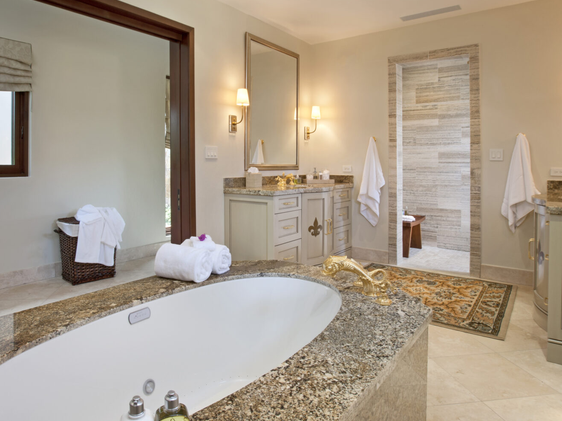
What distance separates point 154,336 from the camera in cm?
156

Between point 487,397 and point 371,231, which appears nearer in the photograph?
point 487,397

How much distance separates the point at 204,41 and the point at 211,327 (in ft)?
8.22

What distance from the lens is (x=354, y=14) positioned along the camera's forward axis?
3.98m

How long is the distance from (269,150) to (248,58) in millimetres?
903

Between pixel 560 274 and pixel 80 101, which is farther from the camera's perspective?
pixel 80 101

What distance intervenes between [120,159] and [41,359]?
3423 millimetres

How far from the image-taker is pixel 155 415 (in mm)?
707

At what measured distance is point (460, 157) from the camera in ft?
18.1

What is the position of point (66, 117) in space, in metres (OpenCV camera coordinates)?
(-2.02, -0.87, 3.76)

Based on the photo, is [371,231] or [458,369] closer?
[458,369]

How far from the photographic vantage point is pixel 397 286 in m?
3.67

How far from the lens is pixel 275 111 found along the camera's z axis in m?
4.27

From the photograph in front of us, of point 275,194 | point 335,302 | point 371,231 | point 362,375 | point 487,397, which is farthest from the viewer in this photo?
point 371,231

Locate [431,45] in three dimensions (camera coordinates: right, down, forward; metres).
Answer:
(1.46, -1.62, 4.22)

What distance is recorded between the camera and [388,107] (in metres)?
4.44

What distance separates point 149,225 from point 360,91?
277 centimetres

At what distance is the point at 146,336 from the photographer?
5.02 ft

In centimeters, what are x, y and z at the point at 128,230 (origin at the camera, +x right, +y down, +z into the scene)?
(-167, 22, 436)

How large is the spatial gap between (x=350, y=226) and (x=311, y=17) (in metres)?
2.21

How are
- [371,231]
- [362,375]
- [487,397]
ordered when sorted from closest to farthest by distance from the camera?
[362,375]
[487,397]
[371,231]

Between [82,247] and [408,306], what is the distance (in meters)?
2.87

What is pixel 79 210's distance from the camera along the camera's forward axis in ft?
11.6
